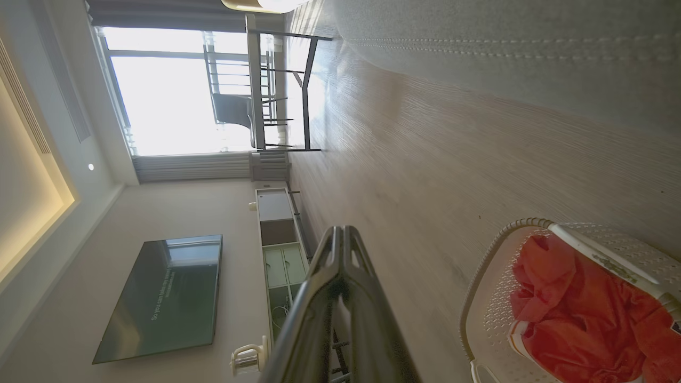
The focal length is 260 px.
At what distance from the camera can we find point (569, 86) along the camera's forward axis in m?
0.15

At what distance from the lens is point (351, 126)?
130.1 cm

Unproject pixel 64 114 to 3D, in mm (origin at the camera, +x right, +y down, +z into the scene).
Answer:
(-2830, -784, 2582)

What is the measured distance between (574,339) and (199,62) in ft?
12.99

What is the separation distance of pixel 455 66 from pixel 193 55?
3.82m

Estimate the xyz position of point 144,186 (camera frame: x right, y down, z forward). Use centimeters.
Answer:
(-264.3, -6.8, 350.4)

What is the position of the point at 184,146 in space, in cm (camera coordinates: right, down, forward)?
(-215.4, -62.2, 360.4)

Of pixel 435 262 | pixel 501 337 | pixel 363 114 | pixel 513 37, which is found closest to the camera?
pixel 513 37

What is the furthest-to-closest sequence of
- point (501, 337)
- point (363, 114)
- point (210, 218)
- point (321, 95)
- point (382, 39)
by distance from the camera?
point (210, 218), point (321, 95), point (363, 114), point (501, 337), point (382, 39)

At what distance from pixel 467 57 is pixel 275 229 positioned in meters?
2.34

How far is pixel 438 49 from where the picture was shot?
0.22 metres

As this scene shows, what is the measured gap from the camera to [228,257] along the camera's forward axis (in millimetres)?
2562

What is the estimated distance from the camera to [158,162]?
3.46 m

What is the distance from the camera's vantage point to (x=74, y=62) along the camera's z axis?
2.67m

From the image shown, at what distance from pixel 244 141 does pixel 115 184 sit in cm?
172.5

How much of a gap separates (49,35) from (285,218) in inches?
114.16

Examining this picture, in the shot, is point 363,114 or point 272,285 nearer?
point 363,114

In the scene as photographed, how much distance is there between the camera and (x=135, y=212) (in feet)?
10.04

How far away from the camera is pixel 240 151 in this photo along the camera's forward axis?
3639 mm

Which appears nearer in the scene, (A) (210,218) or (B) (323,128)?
(B) (323,128)

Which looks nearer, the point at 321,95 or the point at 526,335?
the point at 526,335

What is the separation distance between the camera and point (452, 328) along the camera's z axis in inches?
28.55

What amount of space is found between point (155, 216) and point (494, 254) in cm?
352.9
